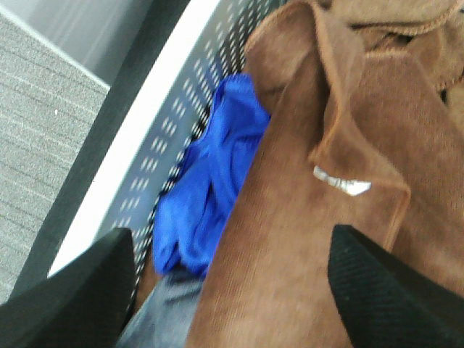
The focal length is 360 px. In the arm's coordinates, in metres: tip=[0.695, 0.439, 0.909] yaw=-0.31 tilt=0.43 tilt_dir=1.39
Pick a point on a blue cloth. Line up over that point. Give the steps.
Blue cloth: pixel (211, 182)
Spot straight below the gripper: (235, 224)
Error right in the image ≈ -0.016 m
Error up in the image ≈ 0.022 m
Image right, in the arm's axes = (cos(yaw), sin(yaw)) = (cos(-0.31), sin(-0.31)) = (0.952, -0.305)
Image up, in the arm's axes = (-sin(yaw), cos(yaw)) = (0.305, 0.952)
Move = error right × image right + error up × image up = -0.016 × (0.952, -0.305) + 0.022 × (0.305, 0.952) = (-0.009, 0.026) m
Target = tip + move = (0.695, 0.439) + (-0.009, 0.026) = (0.686, 0.465) m
Distance to move = √((-0.009)² + 0.026²) = 0.028 m
Already lined up (within 0.02 m)? 0.028 ≥ 0.02, so no
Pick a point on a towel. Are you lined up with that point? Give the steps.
Towel: pixel (312, 218)
Spot straight below the gripper: (235, 224)
Error right in the image ≈ 0.044 m
Error up in the image ≈ 0.003 m
Image right, in the arm's axes = (cos(yaw), sin(yaw)) = (cos(-0.31), sin(-0.31)) = (0.952, -0.305)
Image up, in the arm's axes = (-sin(yaw), cos(yaw)) = (0.305, 0.952)
Move = error right × image right + error up × image up = 0.044 × (0.952, -0.305) + 0.003 × (0.305, 0.952) = (0.043, -0.011) m
Target = tip + move = (0.695, 0.439) + (0.043, -0.011) = (0.738, 0.428) m
Distance to move = √(0.043² + (-0.011)²) = 0.044 m
Lined up (within 0.02 m)? 0.044 ≥ 0.02, so no
